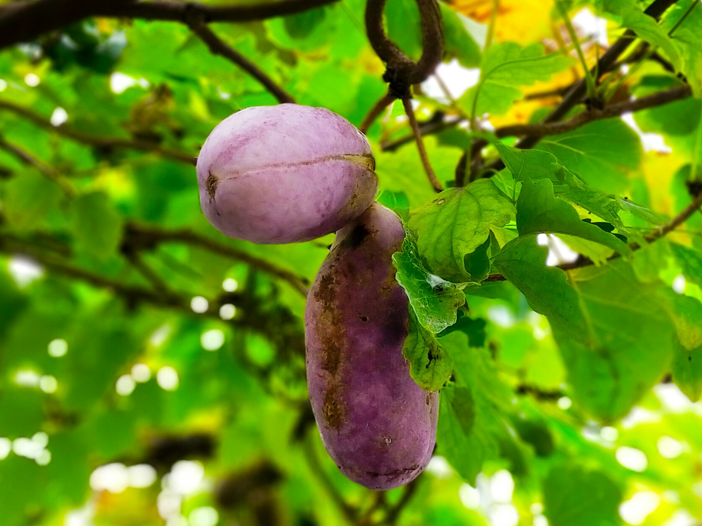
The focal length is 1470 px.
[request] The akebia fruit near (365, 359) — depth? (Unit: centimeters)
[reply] 48.1 centimeters
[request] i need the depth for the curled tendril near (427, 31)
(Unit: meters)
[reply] 0.585 meters
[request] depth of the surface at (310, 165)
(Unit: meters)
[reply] 0.467 meters
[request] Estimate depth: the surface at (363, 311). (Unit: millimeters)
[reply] 485 millimeters
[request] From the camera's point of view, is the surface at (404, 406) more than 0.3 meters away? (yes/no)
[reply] yes
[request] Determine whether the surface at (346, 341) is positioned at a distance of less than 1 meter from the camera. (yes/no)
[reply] yes
